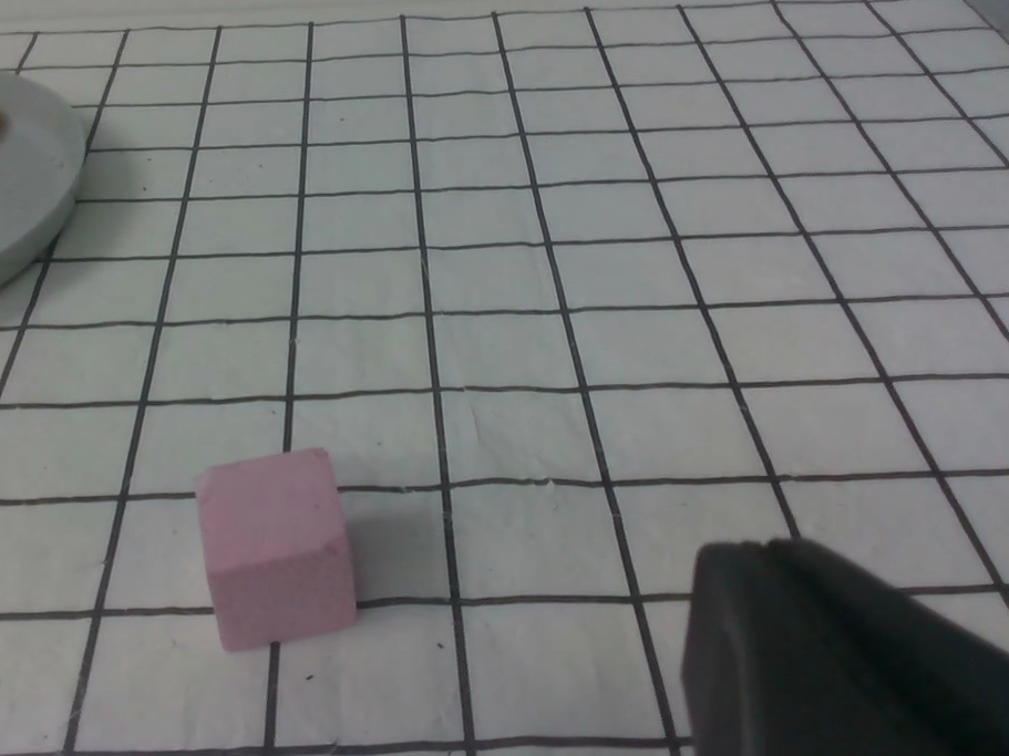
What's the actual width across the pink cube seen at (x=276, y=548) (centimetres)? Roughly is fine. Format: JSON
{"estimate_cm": 3}
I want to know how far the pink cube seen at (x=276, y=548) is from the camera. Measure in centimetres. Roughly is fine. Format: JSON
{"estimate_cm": 24}
